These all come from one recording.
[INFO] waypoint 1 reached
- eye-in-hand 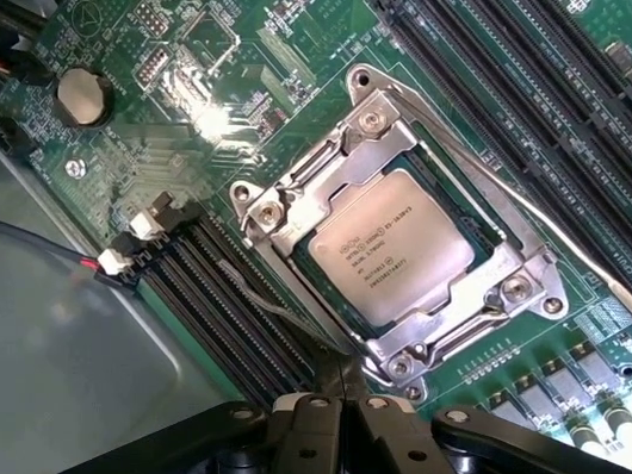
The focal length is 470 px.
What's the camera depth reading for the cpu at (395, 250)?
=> Estimated at 153 mm.
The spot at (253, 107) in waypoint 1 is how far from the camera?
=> Looks like 162 mm.
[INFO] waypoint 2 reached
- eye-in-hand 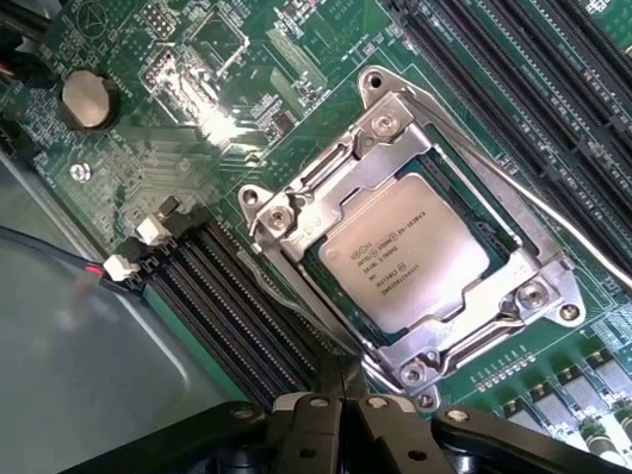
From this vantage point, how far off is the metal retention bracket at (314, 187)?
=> 154 mm or so.
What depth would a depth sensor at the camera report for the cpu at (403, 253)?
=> Roughly 150 mm from the viewpoint.
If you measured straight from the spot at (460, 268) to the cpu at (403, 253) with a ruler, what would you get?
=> Straight line: 18 mm.
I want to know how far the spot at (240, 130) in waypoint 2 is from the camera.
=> Somewhere near 162 mm.
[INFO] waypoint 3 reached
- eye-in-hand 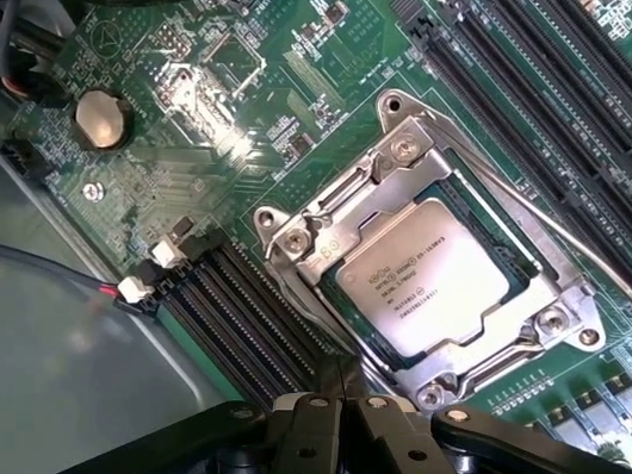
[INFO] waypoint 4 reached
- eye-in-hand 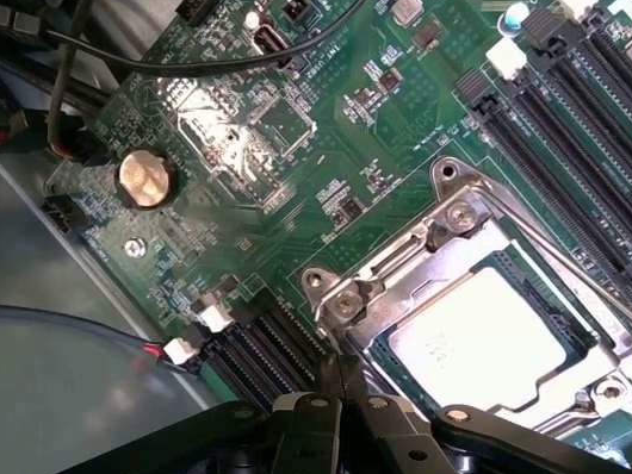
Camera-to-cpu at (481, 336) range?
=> 147 mm or so.
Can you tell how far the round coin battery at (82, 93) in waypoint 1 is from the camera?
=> About 170 mm from the camera.
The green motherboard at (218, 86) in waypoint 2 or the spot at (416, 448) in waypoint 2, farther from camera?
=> The green motherboard at (218, 86) in waypoint 2 is further away.
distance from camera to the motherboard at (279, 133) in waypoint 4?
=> About 156 mm from the camera.
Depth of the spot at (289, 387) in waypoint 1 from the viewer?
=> It's about 180 mm away.
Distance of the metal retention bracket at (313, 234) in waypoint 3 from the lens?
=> Around 157 mm.
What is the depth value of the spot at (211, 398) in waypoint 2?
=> Its depth is about 183 mm.
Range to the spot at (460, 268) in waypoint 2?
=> I'd estimate 148 mm.
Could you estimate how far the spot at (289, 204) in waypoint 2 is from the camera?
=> Roughly 158 mm from the viewpoint.
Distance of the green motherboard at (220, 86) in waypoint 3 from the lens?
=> I'd say 159 mm.
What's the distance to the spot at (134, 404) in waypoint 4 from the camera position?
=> 154 mm.
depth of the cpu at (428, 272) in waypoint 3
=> 148 mm, roughly.
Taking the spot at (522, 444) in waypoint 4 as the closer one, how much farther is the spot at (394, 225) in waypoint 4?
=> Roughly 61 mm farther from the camera.
